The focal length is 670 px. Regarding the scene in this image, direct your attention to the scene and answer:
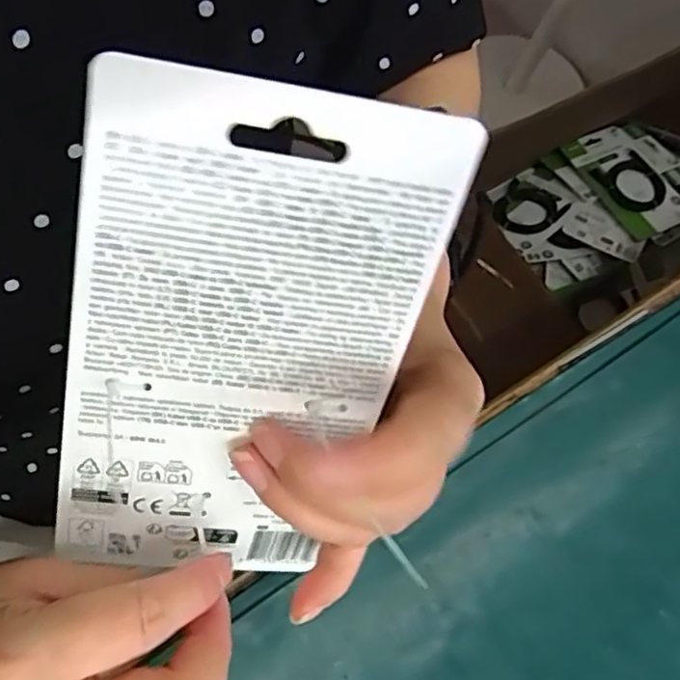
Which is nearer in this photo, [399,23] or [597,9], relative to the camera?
[399,23]

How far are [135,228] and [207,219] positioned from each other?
1.9 cm

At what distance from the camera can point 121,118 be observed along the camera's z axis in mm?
156

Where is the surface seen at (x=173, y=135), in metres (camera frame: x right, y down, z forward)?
(-0.042, -0.051, 0.160)

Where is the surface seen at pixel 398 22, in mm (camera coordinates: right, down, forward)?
(25, -150, 319)

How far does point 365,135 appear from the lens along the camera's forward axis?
0.17 m

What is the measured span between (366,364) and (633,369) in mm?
231

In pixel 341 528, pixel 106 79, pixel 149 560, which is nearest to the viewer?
pixel 106 79

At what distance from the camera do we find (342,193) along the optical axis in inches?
7.00

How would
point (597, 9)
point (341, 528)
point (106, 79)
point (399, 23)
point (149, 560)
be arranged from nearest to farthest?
point (106, 79) → point (341, 528) → point (149, 560) → point (399, 23) → point (597, 9)

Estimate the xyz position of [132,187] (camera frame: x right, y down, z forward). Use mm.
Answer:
(-54, -40, 165)

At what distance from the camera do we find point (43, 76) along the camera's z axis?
0.20 m

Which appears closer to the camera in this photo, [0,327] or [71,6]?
[71,6]

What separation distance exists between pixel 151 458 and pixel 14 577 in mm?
57

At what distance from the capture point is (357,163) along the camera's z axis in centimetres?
17.3

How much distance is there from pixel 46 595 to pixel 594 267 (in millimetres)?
888

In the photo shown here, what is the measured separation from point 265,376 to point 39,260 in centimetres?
10.4

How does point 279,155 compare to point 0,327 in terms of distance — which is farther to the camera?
point 0,327

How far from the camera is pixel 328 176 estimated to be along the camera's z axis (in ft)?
0.57

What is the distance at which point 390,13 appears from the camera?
0.31 metres

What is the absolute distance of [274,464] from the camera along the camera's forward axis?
0.21 metres

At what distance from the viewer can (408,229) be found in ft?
0.62

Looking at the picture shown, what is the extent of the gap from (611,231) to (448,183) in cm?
84.2
